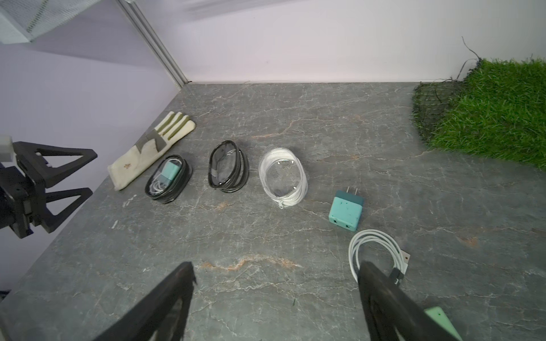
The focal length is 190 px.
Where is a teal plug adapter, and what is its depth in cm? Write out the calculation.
Location: (345, 211)
Edge pixels: (341, 226), (350, 193)
Apparent size = sqrt((350 - 341)^2 + (226 - 193)^2) = 34 px
Real size: about 4.9 cm
Distance = focal length * real size / apparent size = 190 * 4.9 / 34 = 27.4 cm
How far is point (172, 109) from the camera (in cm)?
64.2
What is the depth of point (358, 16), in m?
0.38
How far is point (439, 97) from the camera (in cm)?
35.7
